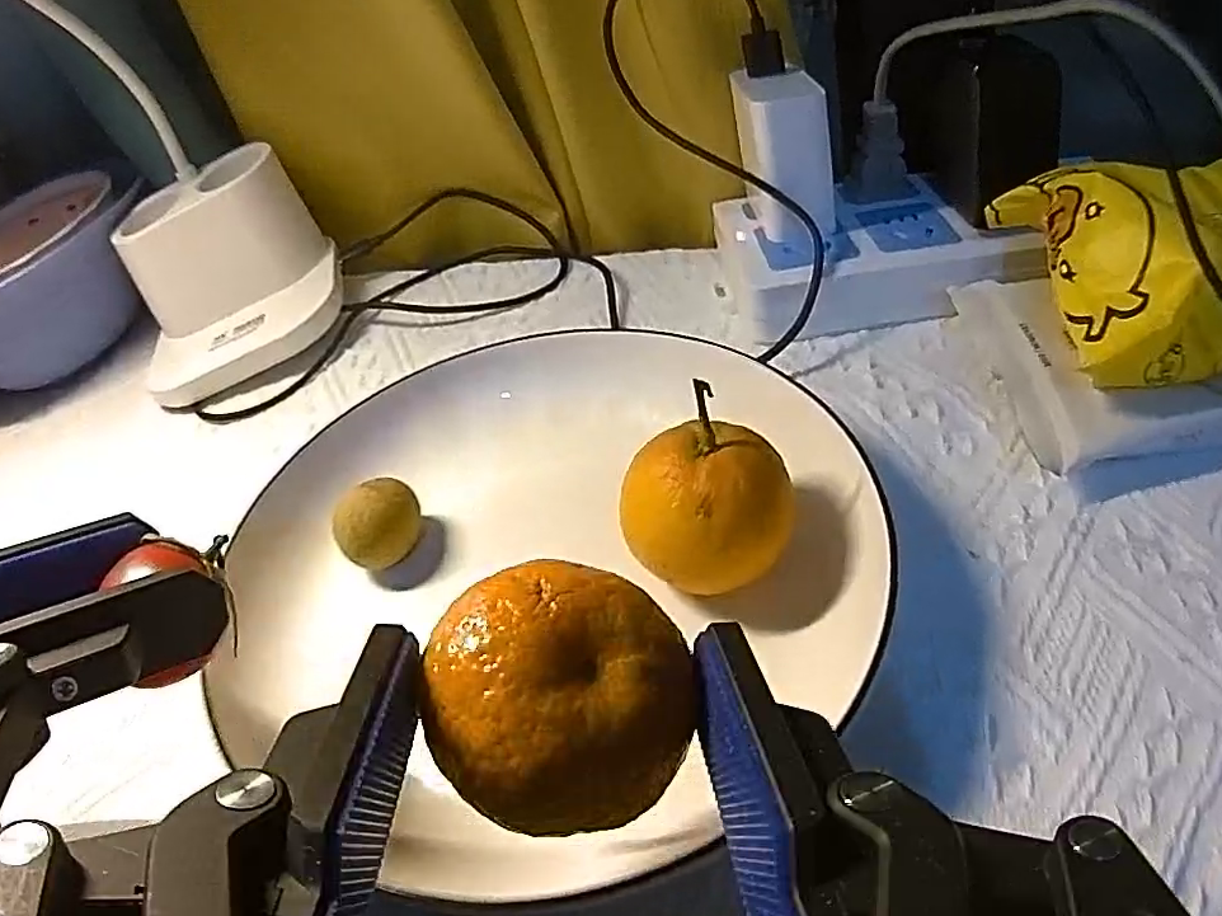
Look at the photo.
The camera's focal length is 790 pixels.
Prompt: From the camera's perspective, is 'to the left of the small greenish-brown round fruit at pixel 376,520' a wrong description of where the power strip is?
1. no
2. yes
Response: 2

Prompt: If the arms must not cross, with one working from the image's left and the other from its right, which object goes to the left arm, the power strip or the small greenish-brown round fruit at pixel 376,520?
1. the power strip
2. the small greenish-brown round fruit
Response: 2

